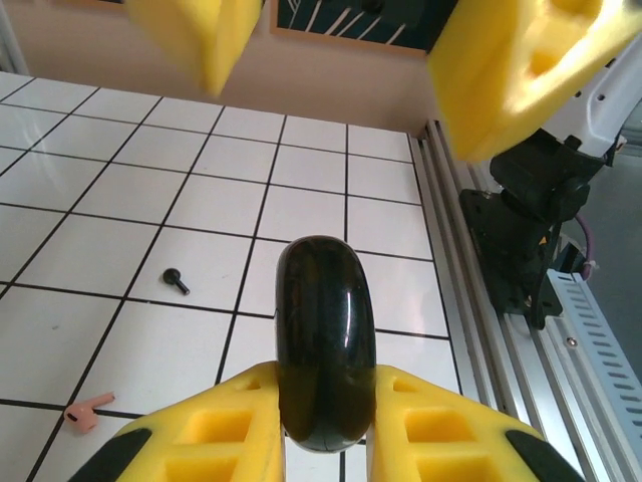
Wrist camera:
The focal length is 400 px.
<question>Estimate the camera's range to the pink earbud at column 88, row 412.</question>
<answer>approx. 0.273 m</answer>
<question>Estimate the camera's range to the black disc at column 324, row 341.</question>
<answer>approx. 0.072 m</answer>
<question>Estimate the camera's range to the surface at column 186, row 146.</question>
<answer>approx. 0.541 m</answer>
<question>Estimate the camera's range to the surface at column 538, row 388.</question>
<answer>approx. 0.343 m</answer>
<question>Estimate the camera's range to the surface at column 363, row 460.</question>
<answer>approx. 0.283 m</answer>
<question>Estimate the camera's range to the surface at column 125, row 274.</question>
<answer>approx. 0.373 m</answer>
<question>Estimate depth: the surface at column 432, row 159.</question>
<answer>approx. 0.624 m</answer>
